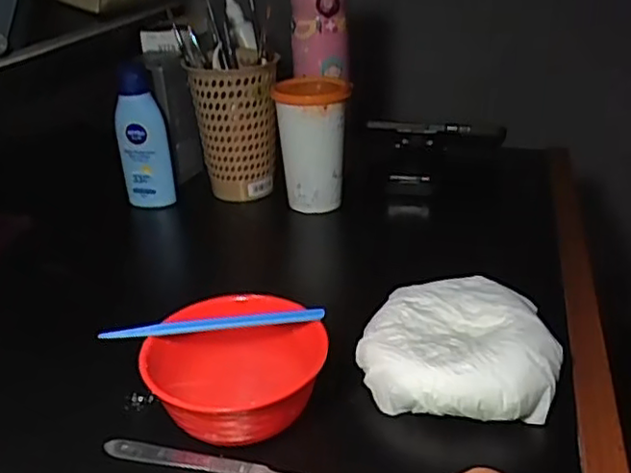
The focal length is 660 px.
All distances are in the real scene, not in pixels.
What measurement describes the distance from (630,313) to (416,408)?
960mm

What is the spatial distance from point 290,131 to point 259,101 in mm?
52

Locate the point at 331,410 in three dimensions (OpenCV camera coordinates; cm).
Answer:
(1.0, 11.2, 42.6)

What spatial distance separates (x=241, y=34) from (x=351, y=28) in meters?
0.199

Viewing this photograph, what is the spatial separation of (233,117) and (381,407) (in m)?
0.356

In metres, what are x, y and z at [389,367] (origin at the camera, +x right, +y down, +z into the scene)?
(0.046, 0.082, 0.409)

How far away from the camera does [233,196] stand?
0.712m

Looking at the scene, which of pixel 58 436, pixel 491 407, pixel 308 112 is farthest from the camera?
pixel 308 112

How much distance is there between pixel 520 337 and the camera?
40.8 centimetres

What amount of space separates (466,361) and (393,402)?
2.02 inches

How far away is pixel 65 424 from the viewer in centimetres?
52.8

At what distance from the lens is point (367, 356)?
1.398 feet

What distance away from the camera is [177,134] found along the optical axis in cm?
73.2

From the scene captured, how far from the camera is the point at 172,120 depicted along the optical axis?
727mm

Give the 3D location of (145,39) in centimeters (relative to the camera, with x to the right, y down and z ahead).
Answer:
(-19.0, -22.0, 73.7)

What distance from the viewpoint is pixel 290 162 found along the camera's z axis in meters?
0.659

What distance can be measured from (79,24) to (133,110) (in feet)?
0.473

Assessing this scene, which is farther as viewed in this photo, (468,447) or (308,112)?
(308,112)

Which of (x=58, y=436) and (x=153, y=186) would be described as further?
(x=153, y=186)

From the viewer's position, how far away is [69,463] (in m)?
0.522

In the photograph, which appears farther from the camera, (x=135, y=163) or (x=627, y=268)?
(x=627, y=268)

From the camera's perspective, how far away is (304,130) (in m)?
0.631

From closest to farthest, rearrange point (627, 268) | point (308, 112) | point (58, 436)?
point (58, 436) → point (308, 112) → point (627, 268)
